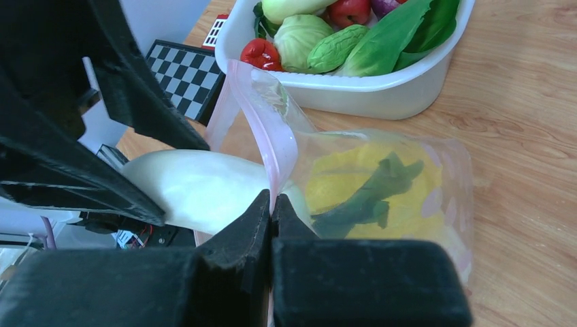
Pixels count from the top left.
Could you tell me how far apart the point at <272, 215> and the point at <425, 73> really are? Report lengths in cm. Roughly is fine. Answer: 29 centimetres.
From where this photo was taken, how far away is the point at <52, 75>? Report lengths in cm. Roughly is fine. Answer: 15 centimetres.
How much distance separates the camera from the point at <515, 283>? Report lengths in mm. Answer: 318 millimetres.
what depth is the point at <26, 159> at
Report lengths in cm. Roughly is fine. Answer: 15 centimetres.
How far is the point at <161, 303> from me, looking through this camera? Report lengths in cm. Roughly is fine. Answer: 3 centimetres.
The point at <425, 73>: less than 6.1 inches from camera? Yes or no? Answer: No.
